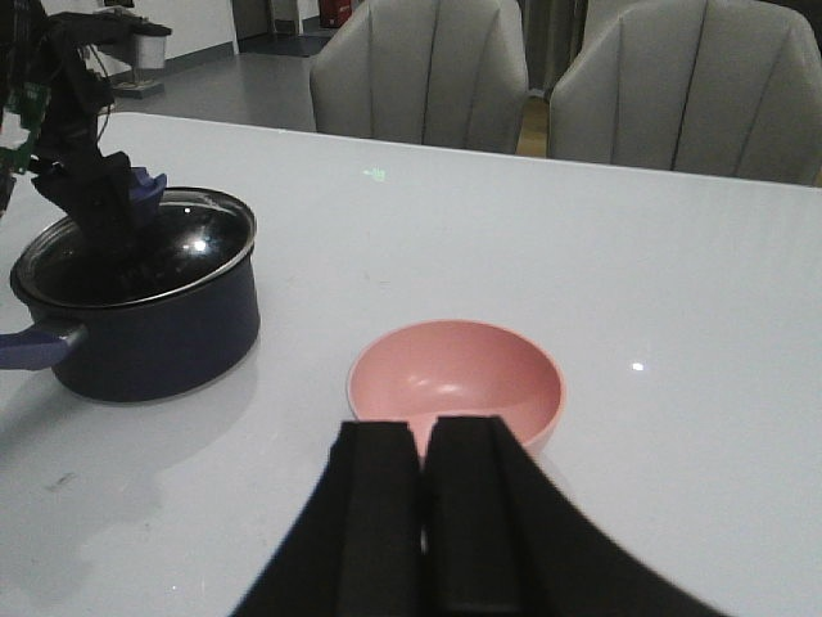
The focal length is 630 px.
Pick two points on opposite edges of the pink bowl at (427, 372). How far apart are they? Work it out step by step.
Physical span ≈ 13.1 cm
Opposite edges: (348, 389), (563, 386)
Apparent span = sqrt((563 - 348)^2 + (389 - 386)^2) = 215 px
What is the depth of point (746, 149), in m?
1.166
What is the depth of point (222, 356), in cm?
47.4
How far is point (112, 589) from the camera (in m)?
0.337
